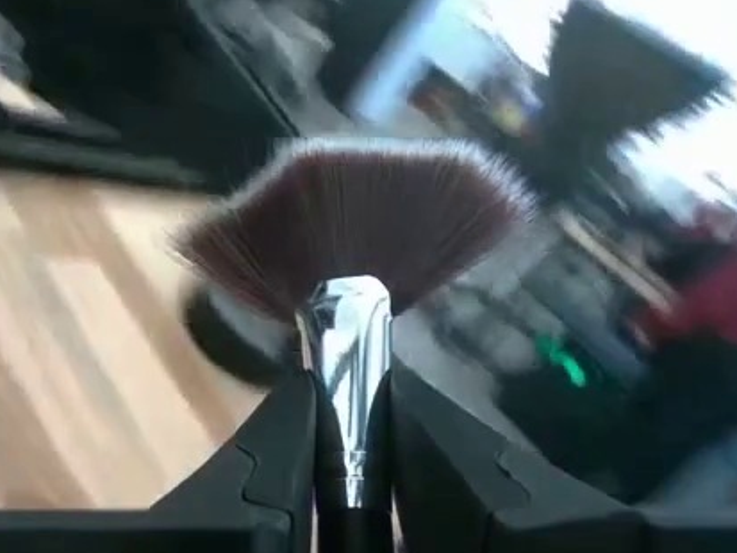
Q1. What's the camera depth reading for the silvery ferrule at 347,330, in cm?
A1. 9.9

Q2. Pick the nearer of the surface at 455,222 and the surface at 513,416.
A2. surface at 455,222

Q3. Distance of the surface at 104,329 from the lens, in cm?
A3. 36.2

